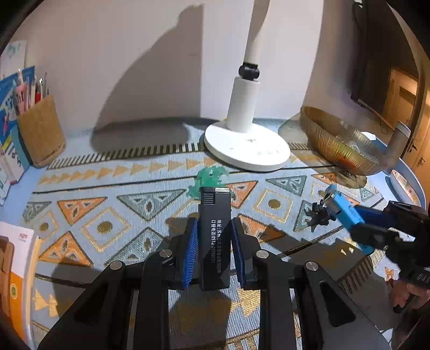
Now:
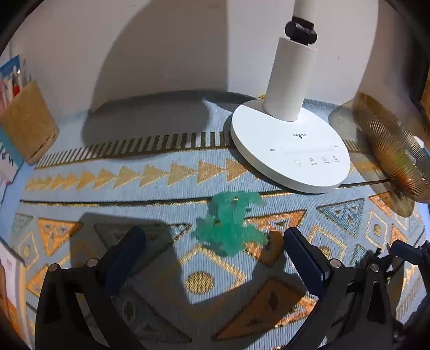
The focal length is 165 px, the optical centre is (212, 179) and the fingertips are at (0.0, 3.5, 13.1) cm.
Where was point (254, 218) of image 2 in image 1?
[224, 184]
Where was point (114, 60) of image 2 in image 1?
[120, 91]
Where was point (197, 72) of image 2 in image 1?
[179, 103]
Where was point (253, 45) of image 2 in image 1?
[218, 82]
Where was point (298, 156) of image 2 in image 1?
[249, 151]
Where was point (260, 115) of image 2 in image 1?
[223, 130]
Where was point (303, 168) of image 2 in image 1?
[252, 157]
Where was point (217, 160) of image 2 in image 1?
[197, 158]
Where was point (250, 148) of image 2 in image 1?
[217, 148]
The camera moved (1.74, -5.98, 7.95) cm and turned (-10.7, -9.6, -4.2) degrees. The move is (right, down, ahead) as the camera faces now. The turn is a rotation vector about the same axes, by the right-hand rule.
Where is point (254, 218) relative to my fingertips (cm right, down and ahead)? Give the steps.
Same point in image 1: (224, 184)
Lens distortion: small
With the camera's turn undone = (224, 184) rotated by (10.7, 9.6, 4.2) degrees = (254, 155)
Disparity in y = 155 − 218 = -63 px
Pixels from centre = 155 − 179 = -24 px
Depth = (focal length × move down − pixels from centre × move ahead) ÷ disparity = (165 × (-5.98) − (-24) × 7.95) ÷ (-63) = (-986.7 − (-190.8)) ÷ (-63) = -795.9 ÷ (-63) = 12.6 cm
Right of the camera ≈ 3.3 cm
Down from the camera ≈ 3.1 cm
Offset = (right, down, depth) − fingertips = (3.3, 3.1, 12.6) − (0.0, 3.5, 13.1) = (3.3, -0.4, -0.5) cm
Would the fingertips close on that exact spot? maybe
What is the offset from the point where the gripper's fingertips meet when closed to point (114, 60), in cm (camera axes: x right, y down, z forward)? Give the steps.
Same point in image 1: (120, 91)
Lens distortion: too large to triangulate
Depth by eye ≈ 16.0 cm
Right of the camera ≈ -14.2 cm
Down from the camera ≈ -17.2 cm
Offset = (right, down, depth) − fingertips = (-14.2, -17.2, 16.0) − (0.0, 3.5, 13.1) = (-14.2, -20.7, 2.9) cm
Would the fingertips close on that exact spot? no
